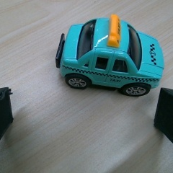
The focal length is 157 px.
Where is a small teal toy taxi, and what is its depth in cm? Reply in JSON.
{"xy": [111, 54], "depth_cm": 8.6}
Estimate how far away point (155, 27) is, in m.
0.14
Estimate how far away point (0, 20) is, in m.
0.14
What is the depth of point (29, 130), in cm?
9.7
